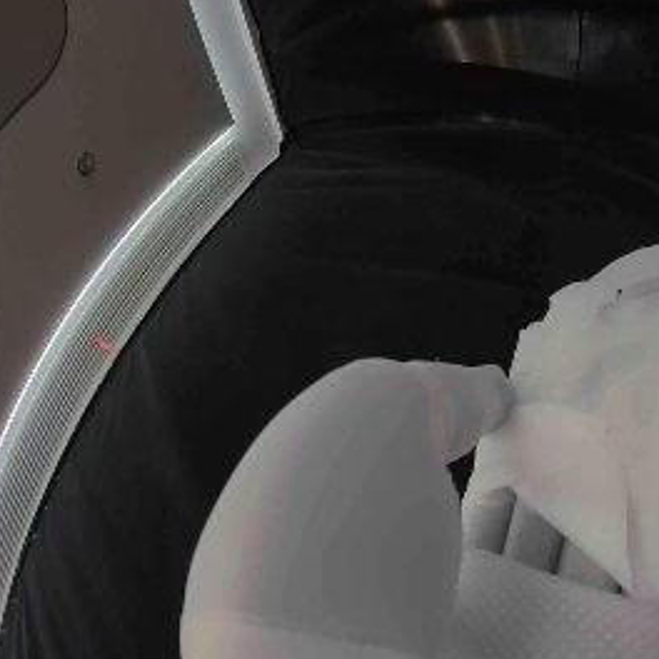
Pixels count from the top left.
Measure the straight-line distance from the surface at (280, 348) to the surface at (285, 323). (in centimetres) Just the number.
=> 7
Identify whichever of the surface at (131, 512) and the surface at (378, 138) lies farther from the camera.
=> surface at (378, 138)
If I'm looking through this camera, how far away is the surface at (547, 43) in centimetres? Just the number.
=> 76
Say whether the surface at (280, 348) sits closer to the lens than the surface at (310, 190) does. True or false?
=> true
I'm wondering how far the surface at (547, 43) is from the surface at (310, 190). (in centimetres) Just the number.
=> 88
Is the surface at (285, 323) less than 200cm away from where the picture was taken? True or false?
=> true
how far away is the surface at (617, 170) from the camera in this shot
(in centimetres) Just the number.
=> 71
